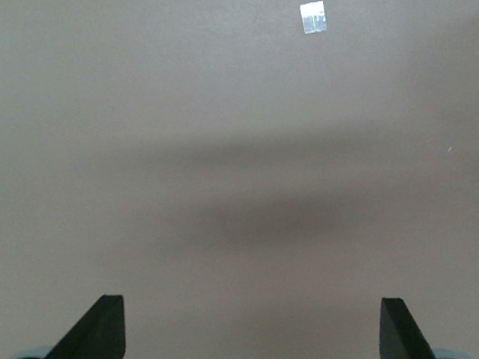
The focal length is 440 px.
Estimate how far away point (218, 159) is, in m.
0.487
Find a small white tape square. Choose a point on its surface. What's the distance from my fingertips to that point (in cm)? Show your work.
Where the fingertips would meet: pixel (254, 306), depth ~ 16.4 cm
Small white tape square: pixel (312, 17), depth ~ 45.6 cm
Forward = object depth - fingertip depth = 45.6 - 16.4 = 29.2 cm
Right of the fingertips ~ 4.3 cm
Down from the fingertips ~ -19.3 cm
Distance = sqrt(forward**2 + right**2 + down**2) = sqrt(29.2**2 + 4.3**2 + (-19.3)**2) = 35.3 cm
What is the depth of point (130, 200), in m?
0.497
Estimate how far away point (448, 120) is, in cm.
47.9
